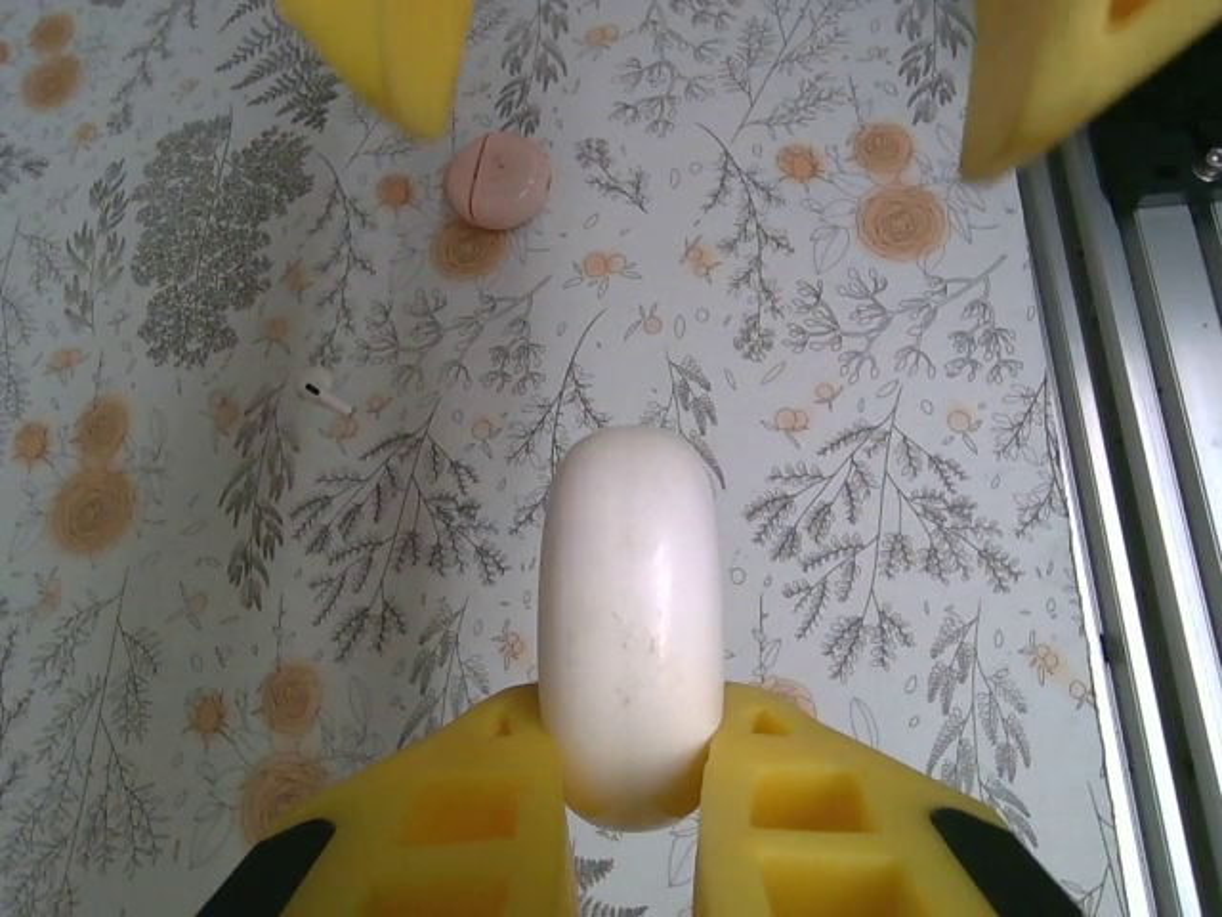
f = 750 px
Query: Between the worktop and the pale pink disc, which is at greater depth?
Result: Probably the pale pink disc.
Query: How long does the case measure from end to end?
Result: Maybe 4.5 cm.
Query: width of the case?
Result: I'd say 2.0 cm.
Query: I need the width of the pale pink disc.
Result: Looks like 5.2 cm.
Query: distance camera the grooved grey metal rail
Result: That's 29.2 cm.
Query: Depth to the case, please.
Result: About 7.6 cm.
